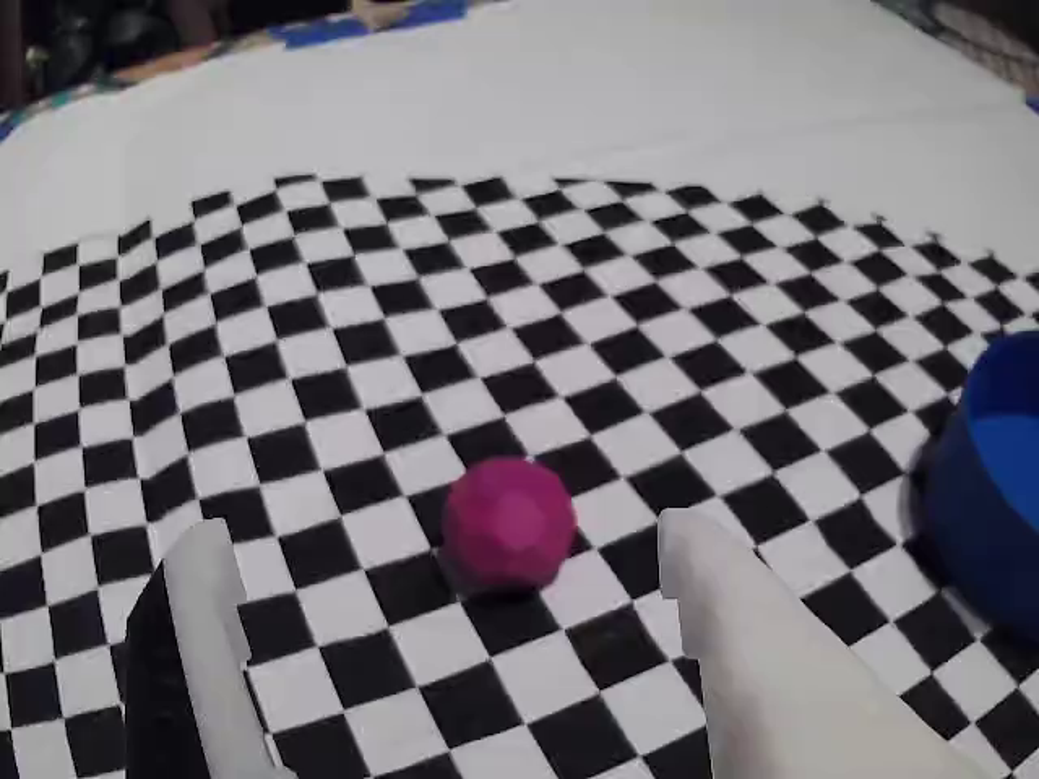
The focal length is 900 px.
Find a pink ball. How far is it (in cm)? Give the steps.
Location: (510, 523)
Opposite edges: (444, 523), (575, 523)
Apparent span = 575 - 444 = 131 px
Actual span ≈ 3.3 cm
Distance = focal length · actual span / apparent span = 900 · 3.3 / 131 = 22.7 cm
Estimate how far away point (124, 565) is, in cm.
22.2
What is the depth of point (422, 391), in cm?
28.5
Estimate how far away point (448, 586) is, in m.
0.229
